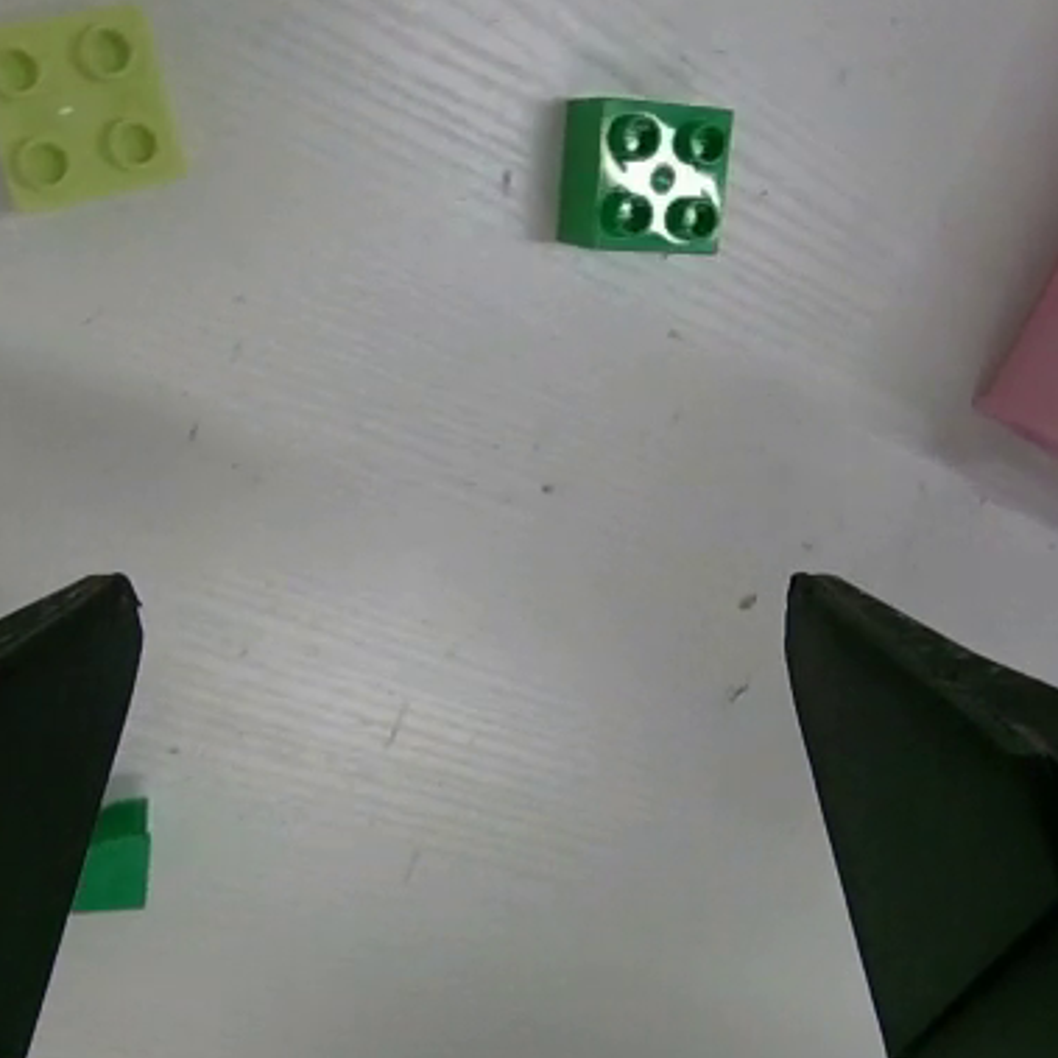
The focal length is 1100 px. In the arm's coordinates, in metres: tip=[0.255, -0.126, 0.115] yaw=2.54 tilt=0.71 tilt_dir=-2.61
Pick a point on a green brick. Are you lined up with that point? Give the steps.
Green brick: at (646, 163)
Spot straight below the gripper: (311, 441)
Offset right in the picture ≈ 0.071 m
Offset up in the picture ≈ 0.059 m
Picture right, in the arm's axes = (cos(yaw), sin(yaw)) = (cos(2.54), sin(2.54)) = (-0.824, 0.566)
Picture up, in the arm's axes = (-sin(yaw), cos(yaw)) = (-0.566, -0.824)
Move = offset right · picture right + offset up · picture up = 0.071 · (-0.824, 0.566) + 0.059 · (-0.566, -0.824) = (-0.092, -0.008) m
Goal = tip + move = (0.255, -0.126) + (-0.092, -0.008) = (0.163, -0.134) m
Distance to move = √((-0.092)² + (-0.008)²) = 0.092 m
Lined up (within 0.02 m)? 0.092 ≥ 0.02, so no
